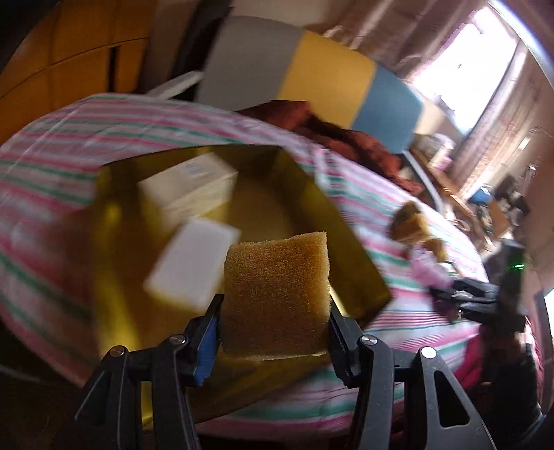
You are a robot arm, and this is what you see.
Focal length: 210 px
Tell me which of the spot at x=413, y=358 and the spot at x=313, y=212 is more distant from the lens. The spot at x=313, y=212
How long would a straight line from the spot at x=313, y=212 to the spot at x=413, y=358 be? 0.248 metres
Report the depth value at the spot at x=169, y=199. 0.188 metres
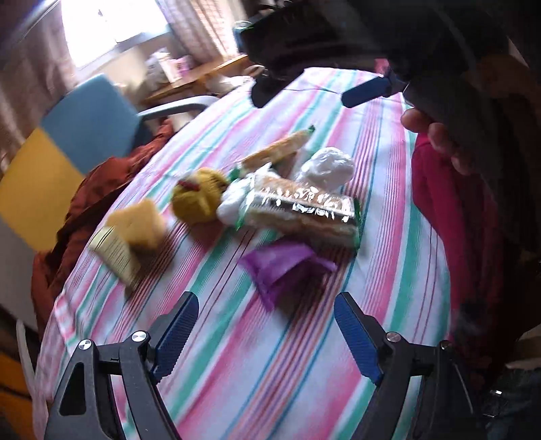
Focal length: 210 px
Tell me which of the spot at x=278, y=192 and the spot at x=365, y=330 is more distant from the lens. The spot at x=278, y=192
How long would a straight line from the spot at x=299, y=179 to the spot at x=230, y=64 be? 0.997 metres
Report the depth value at the spot at x=104, y=332. 0.187 metres
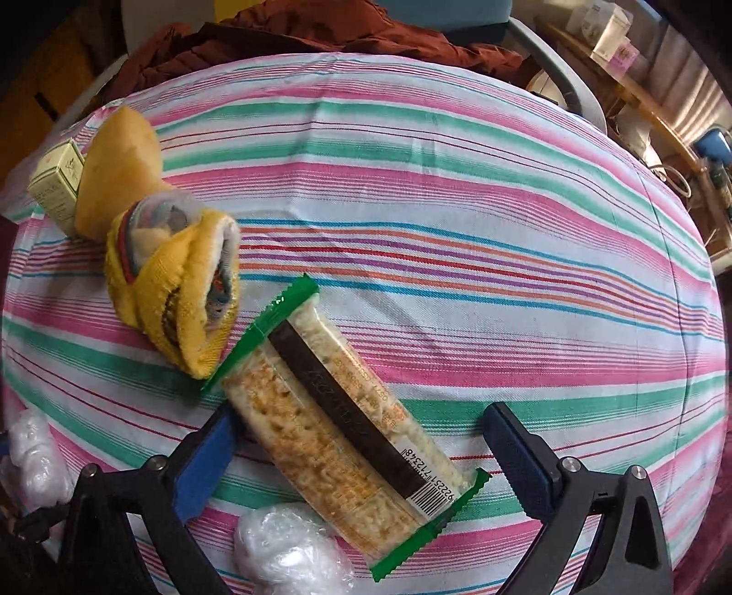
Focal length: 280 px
Tell me which of the spot at x=308, y=294 and the spot at x=420, y=262 is more distant from the lens. The spot at x=420, y=262
How long would a straight line from the spot at x=420, y=262 to the spot at x=308, y=294 be? 0.054 metres
Report the depth value at the spot at x=358, y=286. 0.121 metres
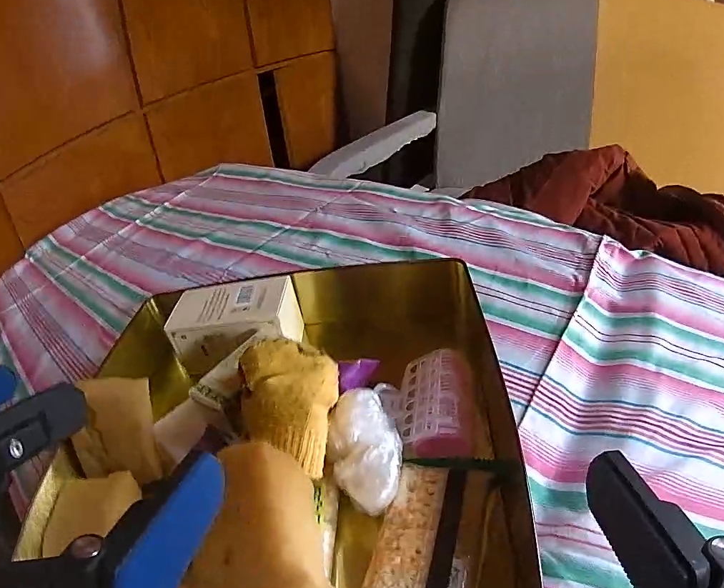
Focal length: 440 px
Tell me which of the spot at x=388, y=171 and the spot at x=660, y=578 is more distant from the lens. The spot at x=388, y=171
How long would a straight line from the spot at x=487, y=473 to the spot at x=46, y=461 be? 0.345 metres
Report the depth value at the spot at x=635, y=492. 0.076 metres
